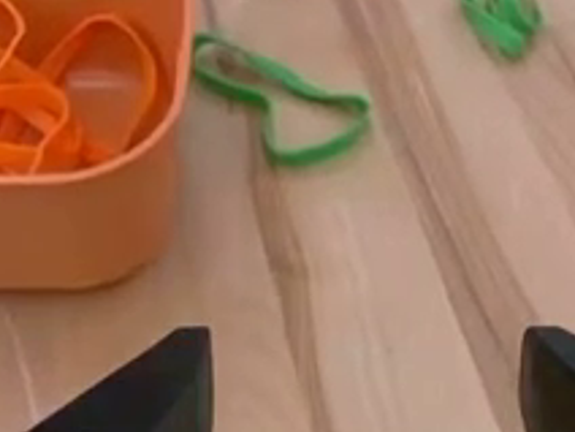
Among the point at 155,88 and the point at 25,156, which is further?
the point at 155,88

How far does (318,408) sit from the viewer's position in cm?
22.5

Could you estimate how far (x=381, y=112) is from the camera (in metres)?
0.291

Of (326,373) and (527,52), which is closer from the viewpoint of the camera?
(326,373)

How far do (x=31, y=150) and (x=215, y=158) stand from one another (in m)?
0.059

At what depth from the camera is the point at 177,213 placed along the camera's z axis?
0.263 metres

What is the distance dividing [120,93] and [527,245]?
0.445 feet

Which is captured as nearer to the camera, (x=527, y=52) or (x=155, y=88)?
(x=155, y=88)

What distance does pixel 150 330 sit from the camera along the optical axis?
0.238 meters

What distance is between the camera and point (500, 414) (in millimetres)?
226

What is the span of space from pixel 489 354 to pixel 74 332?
11.2 cm

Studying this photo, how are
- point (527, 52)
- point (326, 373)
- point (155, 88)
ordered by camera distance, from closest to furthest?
point (326, 373), point (155, 88), point (527, 52)

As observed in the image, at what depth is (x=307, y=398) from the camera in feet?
0.745

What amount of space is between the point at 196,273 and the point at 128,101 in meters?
0.067

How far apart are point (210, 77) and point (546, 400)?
21.5 cm

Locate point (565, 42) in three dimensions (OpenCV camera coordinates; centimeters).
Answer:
(10.0, -6.2, 31.6)

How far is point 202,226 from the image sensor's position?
10.23 inches

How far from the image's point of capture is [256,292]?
0.808 ft

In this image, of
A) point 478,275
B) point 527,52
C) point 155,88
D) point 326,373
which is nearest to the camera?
point 326,373

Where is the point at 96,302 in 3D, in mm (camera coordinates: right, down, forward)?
(-53, 24, 242)

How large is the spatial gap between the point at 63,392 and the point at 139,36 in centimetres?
11.1

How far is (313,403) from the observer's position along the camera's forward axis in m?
0.226

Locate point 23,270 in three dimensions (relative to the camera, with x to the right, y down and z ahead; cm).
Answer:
(-6.9, 1.4, 22.8)
